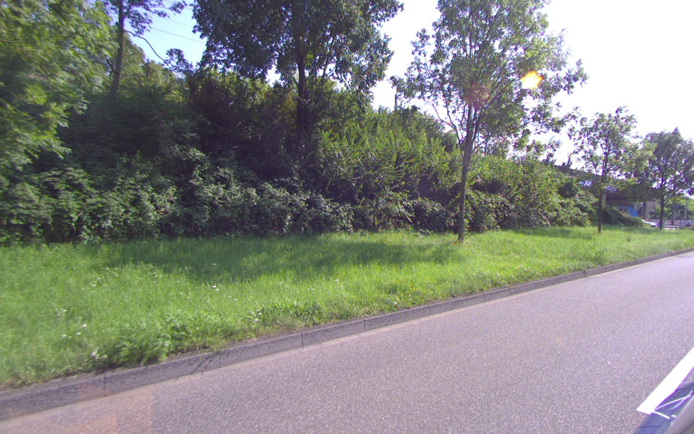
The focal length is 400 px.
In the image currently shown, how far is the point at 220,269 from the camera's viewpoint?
300 inches

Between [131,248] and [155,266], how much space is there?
2014mm

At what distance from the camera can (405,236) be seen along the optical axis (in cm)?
1516

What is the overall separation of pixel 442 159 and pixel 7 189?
16.7 m

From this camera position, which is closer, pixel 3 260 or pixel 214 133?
pixel 3 260

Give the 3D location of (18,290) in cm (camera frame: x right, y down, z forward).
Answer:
(-466, 100, 563)

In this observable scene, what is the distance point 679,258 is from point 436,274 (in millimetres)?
13189

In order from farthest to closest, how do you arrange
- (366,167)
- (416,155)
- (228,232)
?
1. (416,155)
2. (366,167)
3. (228,232)

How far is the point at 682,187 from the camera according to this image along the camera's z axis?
35.0m

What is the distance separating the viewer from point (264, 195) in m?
12.7

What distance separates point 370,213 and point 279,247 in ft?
17.5

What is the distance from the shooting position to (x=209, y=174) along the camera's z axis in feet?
41.3

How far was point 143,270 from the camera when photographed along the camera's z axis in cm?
697

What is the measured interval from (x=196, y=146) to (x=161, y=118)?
3.04 meters

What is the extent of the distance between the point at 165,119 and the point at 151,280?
7.21 meters

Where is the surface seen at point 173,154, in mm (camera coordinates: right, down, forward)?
(-5486, -1899, 12529)

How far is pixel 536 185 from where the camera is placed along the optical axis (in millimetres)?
23910

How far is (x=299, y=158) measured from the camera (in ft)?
54.6

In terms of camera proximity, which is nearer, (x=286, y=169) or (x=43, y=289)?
(x=43, y=289)

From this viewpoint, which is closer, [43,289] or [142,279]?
[43,289]

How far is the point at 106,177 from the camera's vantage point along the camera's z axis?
1049 centimetres

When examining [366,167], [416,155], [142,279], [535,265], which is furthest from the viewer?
[416,155]

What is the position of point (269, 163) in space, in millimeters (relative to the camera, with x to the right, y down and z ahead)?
(-2959, -1970, 15186)
